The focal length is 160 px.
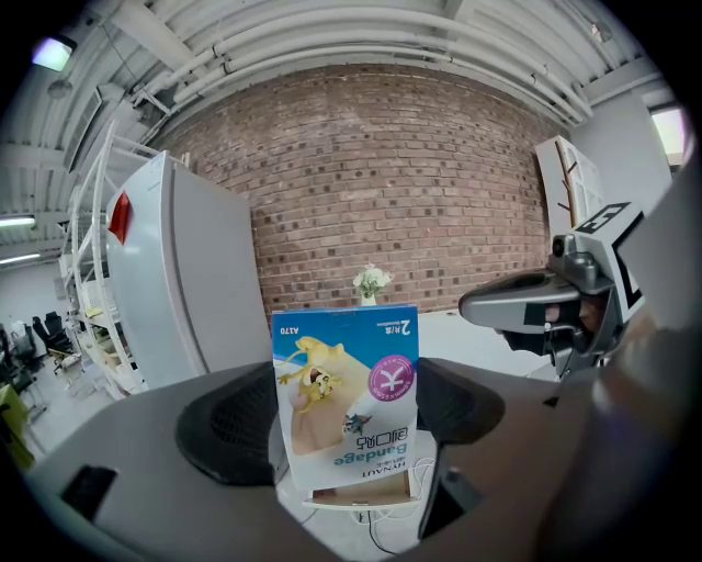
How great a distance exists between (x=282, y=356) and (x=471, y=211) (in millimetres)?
1192

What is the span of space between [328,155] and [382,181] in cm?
34.0

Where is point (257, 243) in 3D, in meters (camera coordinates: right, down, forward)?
(-0.547, -0.230, 0.895)

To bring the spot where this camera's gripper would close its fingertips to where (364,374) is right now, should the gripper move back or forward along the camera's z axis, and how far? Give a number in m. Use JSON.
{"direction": "back", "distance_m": 0.030}

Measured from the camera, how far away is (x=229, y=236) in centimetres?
63.0

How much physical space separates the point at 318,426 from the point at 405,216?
0.96 metres

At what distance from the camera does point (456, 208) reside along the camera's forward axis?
84.2 centimetres

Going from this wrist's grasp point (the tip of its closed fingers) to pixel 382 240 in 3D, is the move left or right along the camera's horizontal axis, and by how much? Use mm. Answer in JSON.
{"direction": "right", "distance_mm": 170}

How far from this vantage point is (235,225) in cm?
66.8

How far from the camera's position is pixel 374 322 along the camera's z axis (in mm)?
86

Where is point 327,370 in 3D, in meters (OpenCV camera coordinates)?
(-0.011, 0.044, 0.076)

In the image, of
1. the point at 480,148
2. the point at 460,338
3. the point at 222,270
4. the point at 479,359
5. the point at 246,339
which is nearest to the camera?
the point at 479,359

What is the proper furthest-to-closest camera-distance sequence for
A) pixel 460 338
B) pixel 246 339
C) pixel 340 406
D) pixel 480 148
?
1. pixel 480 148
2. pixel 246 339
3. pixel 460 338
4. pixel 340 406

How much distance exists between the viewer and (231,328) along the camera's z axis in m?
0.60

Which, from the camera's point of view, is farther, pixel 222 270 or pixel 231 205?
pixel 231 205

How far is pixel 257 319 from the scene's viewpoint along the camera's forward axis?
815mm

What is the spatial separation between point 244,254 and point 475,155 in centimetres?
152.2

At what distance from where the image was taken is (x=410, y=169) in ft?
2.65

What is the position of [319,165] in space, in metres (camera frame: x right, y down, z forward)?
(-0.168, -0.655, 0.810)

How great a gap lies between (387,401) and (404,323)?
0.04 m

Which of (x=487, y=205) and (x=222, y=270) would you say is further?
(x=487, y=205)

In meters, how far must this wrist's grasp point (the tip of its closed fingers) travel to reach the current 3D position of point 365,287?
0.60

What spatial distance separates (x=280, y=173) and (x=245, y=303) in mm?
744

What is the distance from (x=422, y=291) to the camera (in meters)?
0.93

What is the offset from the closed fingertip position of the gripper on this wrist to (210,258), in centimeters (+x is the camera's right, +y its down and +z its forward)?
(-52.9, -14.1, 39.9)

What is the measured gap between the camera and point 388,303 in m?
0.95

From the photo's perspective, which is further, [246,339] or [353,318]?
[246,339]
